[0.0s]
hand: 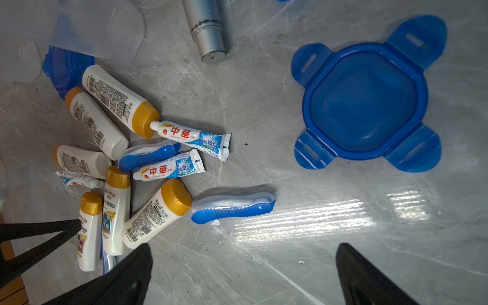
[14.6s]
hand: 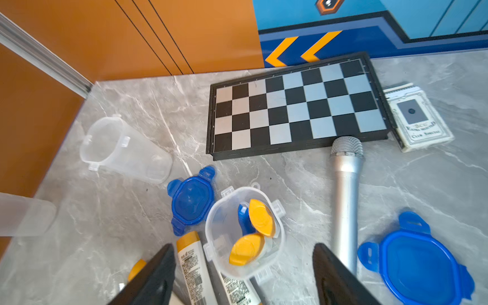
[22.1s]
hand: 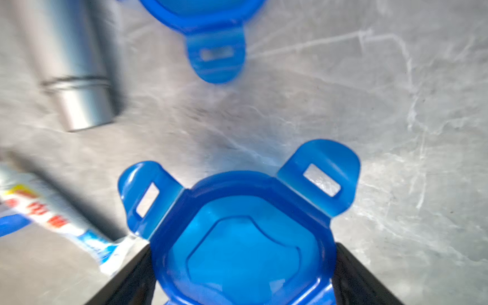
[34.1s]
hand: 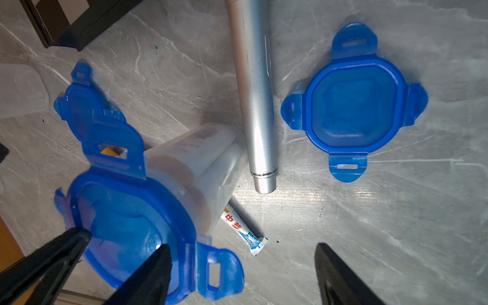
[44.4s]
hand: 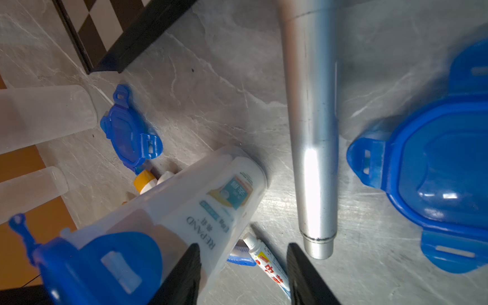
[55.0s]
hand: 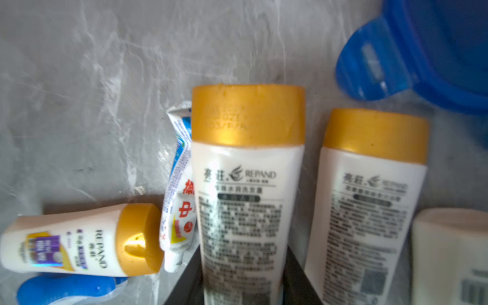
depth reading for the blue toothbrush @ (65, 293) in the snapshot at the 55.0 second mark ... 14.5 cm.
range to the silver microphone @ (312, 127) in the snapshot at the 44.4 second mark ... 12.3 cm.
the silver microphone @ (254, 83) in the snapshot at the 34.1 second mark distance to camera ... 16.9 cm.
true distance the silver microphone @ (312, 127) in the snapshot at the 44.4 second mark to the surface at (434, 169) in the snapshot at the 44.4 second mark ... 7.7 cm.
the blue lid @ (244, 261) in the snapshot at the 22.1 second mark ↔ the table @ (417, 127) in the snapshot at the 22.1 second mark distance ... 14.5 cm.
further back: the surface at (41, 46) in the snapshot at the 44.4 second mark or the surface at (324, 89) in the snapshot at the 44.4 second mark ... The surface at (41, 46) in the snapshot at the 44.4 second mark.
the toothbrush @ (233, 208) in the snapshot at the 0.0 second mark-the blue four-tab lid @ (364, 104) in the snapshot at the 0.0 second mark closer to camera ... The blue four-tab lid.
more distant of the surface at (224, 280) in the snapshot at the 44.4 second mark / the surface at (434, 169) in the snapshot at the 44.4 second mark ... The surface at (224, 280) in the snapshot at the 44.4 second mark.
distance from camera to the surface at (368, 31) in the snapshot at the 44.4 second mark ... 11.9 cm.
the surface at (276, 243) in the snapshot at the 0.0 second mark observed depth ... 20.6 cm.
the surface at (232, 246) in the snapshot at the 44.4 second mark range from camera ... 13.3 cm.
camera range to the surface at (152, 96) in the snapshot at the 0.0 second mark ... 24.1 cm.
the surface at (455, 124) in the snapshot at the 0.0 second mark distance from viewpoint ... 13.7 cm.
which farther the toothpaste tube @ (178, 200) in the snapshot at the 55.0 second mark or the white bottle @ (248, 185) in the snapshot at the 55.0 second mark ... The toothpaste tube.
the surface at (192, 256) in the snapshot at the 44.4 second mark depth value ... 8.5 cm.
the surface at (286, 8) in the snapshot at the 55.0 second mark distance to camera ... 10.1 cm.
